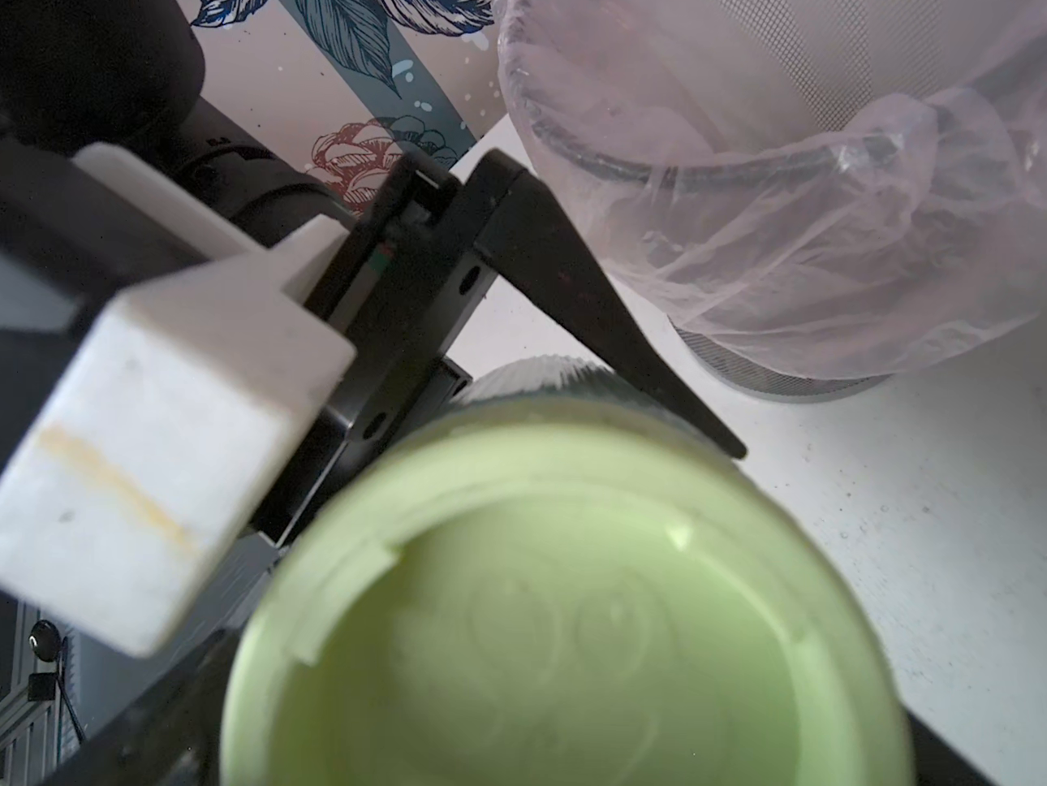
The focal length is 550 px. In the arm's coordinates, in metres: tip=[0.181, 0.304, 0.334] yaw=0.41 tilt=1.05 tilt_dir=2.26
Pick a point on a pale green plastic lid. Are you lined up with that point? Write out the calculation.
Pale green plastic lid: pixel (557, 641)
Spot straight below the gripper: (512, 657)
Gap right in the image ≈ 0.017 m
Gap up in the image ≈ 0.001 m
Image right, in the arm's axes = (cos(yaw), sin(yaw)) = (cos(0.41), sin(0.41)) = (0.917, 0.399)
Image up, in the arm's axes = (-sin(yaw), cos(yaw)) = (-0.399, 0.917)
Move = gap right · image right + gap up · image up = 0.017 · (0.917, 0.399) + 0.001 · (-0.399, 0.917) = (0.015, 0.008) m
Target = tip + move = (0.181, 0.304) + (0.015, 0.008) = (0.196, 0.312) m
Length of the move = √(0.015² + 0.008²) = 0.017 m
Lined up (within 0.02 m)? 0.017 < 0.02, so yes
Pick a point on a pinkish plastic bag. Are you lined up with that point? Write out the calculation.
Pinkish plastic bag: pixel (904, 150)
Spot straight below the gripper: (512, 657)
Gap right in the image ≈ 0.101 m
Gap up in the image ≈ 0.124 m
Image right, in the arm's axes = (cos(yaw), sin(yaw)) = (cos(0.41), sin(0.41)) = (0.917, 0.399)
Image up, in the arm's axes = (-sin(yaw), cos(yaw)) = (-0.399, 0.917)
Move = gap right · image right + gap up · image up = 0.101 · (0.917, 0.399) + 0.124 · (-0.399, 0.917) = (0.043, 0.154) m
Target = tip + move = (0.181, 0.304) + (0.043, 0.154) = (0.224, 0.458) m
Length of the move = √(0.043² + 0.154²) = 0.160 m
Lined up (within 0.02 m)? 0.160 ≥ 0.02, so no
